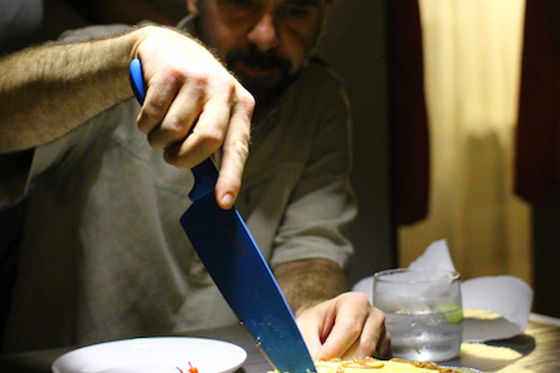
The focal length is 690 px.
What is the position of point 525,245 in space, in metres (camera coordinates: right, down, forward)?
(1.08, 0.26, 3.05)

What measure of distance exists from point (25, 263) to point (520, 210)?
7.16 ft

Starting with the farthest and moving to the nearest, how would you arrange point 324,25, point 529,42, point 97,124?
point 529,42, point 324,25, point 97,124

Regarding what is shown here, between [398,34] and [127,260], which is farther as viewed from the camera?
[398,34]

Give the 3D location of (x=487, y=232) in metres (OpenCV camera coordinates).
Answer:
(0.89, 0.20, 2.98)

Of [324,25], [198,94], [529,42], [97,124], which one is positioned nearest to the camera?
[198,94]

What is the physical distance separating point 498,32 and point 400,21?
0.99 m

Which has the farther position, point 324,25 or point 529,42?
point 529,42

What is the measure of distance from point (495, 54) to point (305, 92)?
5.07ft

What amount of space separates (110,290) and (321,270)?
514mm

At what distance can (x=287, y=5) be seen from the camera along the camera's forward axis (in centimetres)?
166

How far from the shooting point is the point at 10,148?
131 centimetres

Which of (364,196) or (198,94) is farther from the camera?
(364,196)

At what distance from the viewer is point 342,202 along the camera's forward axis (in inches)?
65.5

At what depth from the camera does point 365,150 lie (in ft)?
6.81

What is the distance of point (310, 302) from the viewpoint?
125 cm

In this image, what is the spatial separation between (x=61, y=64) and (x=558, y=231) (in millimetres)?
2410

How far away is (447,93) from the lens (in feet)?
9.28

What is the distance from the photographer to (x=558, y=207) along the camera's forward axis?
292cm

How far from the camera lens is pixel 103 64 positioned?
104 cm

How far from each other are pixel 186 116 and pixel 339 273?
768 mm

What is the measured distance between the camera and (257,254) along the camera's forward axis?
703 millimetres

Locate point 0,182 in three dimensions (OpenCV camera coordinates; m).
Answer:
(-0.57, -0.01, 1.40)
